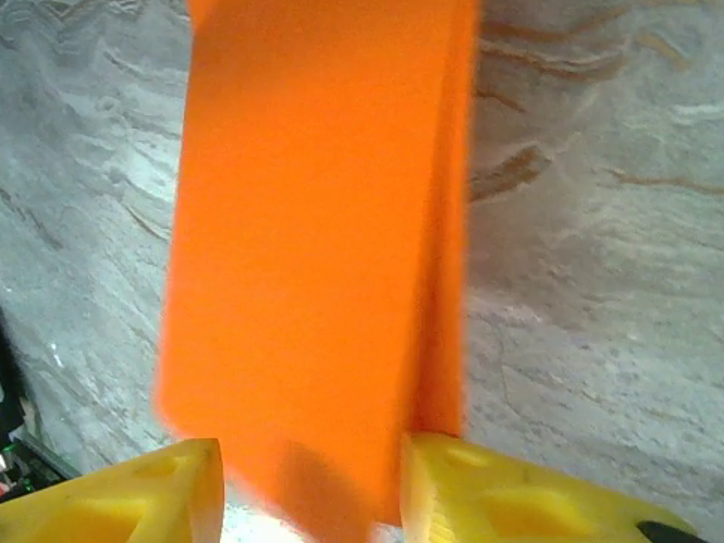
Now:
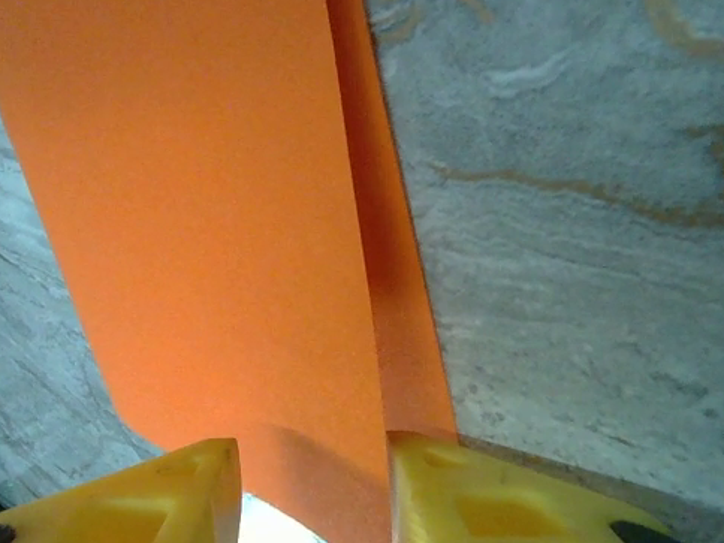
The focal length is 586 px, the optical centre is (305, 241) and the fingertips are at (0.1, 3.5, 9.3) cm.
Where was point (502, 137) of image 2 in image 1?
[677, 154]
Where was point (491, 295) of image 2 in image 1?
[645, 275]
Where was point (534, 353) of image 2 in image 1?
[676, 323]
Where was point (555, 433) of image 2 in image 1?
[684, 389]
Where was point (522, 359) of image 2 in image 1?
[664, 327]
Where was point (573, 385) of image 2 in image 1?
[707, 349]
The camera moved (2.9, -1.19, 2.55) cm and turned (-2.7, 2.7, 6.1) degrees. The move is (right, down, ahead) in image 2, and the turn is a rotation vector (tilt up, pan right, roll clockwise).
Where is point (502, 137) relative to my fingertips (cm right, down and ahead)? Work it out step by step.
Same point in image 1: (677, 154)
Lens distortion: small
Corrected for the turn = (677, 154) rotated by (2.7, -2.7, -6.1) degrees = (630, 91)
Shift in x = 630 − 502 = 128 px
Pixels from centre = 630 − 305 = 325 px
Depth = (focal length × move right − pixels from centre × move ahead) ÷ shift = (586 × 2.9 − 325 × 2.55) ÷ 128 = (1699.4 − 828.75) ÷ 128 = 870.65 ÷ 128 = 6.8 cm
Right of the camera = (x − centre x) × depth ÷ focal length = (502 − 305) × 6.8 ÷ 586 = 2.3 cm
Down from the camera = (y − centre y) × depth ÷ focal length = (137 − 241) × 6.8 ÷ 586 = -1.2 cm
Offset = (right, down, depth) − fingertips = (2.3, -1.2, 6.8) − (0.1, 3.5, 9.3) = (2.2, -4.7, -2.5) cm
Between the fingers? no
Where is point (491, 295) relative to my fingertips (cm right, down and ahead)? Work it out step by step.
Same point in image 1: (645, 275)
Lens distortion: small
Corrected for the turn = (645, 275) rotated by (2.7, -2.7, -6.1) degrees = (609, 213)
Shift in x = 609 − 491 = 118 px
Pixels from centre = 609 − 305 = 304 px
Depth = (focal length × move right − pixels from centre × move ahead) ÷ shift = (586 × 2.9 − 304 × 2.55) ÷ 118 = (1699.4 − 775.2) ÷ 118 = 924.2 ÷ 118 = 7.8 cm
Right of the camera = (x − centre x) × depth ÷ focal length = (491 − 305) × 7.8 ÷ 586 = 2.5 cm
Down from the camera = (y − centre y) × depth ÷ focal length = (295 − 241) × 7.8 ÷ 586 = 0.7 cm
Offset = (right, down, depth) − fingertips = (2.5, 0.7, 7.8) − (0.1, 3.5, 9.3) = (2.4, -2.8, -1.5) cm
Between the fingers? no
